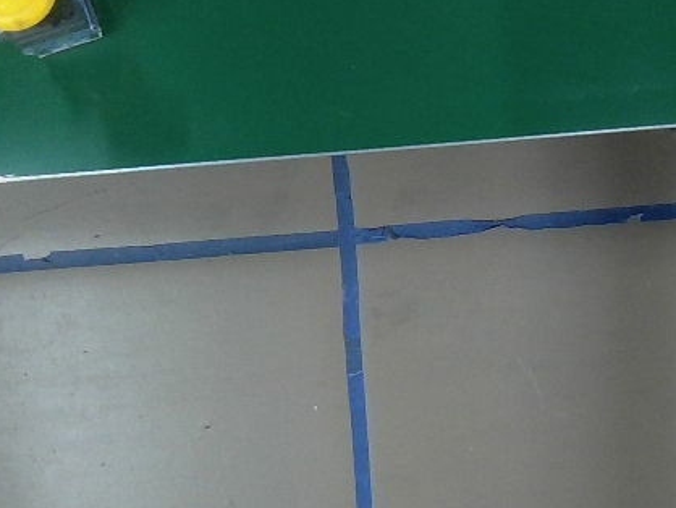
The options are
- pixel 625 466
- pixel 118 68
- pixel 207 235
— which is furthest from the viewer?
pixel 625 466

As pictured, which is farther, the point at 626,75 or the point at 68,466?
the point at 68,466

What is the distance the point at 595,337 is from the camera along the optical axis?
472 millimetres

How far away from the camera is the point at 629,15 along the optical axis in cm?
38.2

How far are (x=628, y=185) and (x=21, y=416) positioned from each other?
0.396 meters

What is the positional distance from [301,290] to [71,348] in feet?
0.466

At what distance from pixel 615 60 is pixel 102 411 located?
35.1 centimetres

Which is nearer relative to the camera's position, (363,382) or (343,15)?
(343,15)

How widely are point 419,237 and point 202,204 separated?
0.431 feet

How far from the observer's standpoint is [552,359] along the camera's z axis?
1.547 feet

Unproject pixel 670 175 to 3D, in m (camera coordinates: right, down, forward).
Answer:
(0.205, -0.048, 0.464)

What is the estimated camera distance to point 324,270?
457 millimetres

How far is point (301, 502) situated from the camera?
0.470m

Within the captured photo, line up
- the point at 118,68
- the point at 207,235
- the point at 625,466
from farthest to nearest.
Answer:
the point at 625,466, the point at 207,235, the point at 118,68

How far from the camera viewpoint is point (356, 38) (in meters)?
0.374

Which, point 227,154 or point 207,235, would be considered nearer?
point 227,154

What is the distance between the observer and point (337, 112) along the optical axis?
376 mm

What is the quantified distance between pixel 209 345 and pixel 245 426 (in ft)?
0.182

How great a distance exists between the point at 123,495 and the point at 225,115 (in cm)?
24.8

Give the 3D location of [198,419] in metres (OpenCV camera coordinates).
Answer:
(-0.086, 0.102, 0.461)

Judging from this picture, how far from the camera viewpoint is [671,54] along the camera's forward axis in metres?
0.385

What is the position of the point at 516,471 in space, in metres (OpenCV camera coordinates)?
(0.115, 0.140, 0.477)

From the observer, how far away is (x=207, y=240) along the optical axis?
0.450 metres
